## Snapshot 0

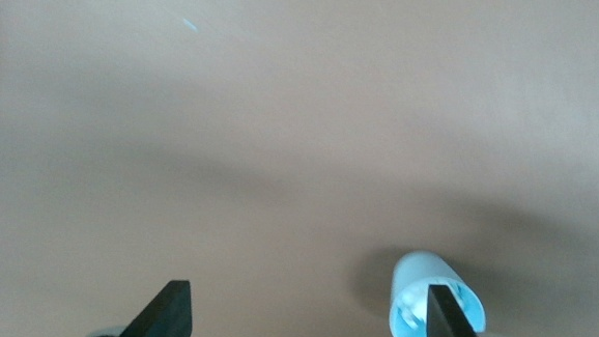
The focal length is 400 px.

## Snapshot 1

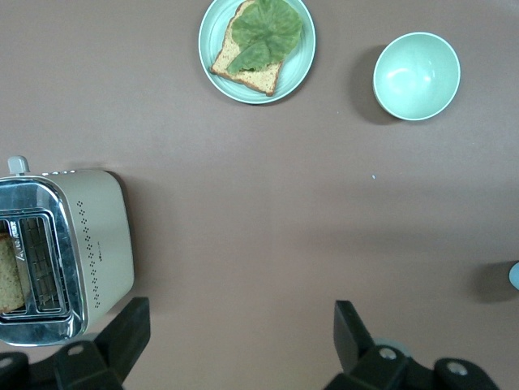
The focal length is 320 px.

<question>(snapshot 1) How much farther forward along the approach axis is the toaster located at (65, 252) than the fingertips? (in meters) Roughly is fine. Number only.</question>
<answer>0.27</answer>
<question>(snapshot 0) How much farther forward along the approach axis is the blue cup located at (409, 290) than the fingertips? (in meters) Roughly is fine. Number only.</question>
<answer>0.16</answer>
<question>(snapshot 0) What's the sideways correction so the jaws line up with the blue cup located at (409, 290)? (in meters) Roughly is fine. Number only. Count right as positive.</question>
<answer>+0.07</answer>
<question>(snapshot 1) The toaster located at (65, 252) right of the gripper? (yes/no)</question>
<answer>no</answer>
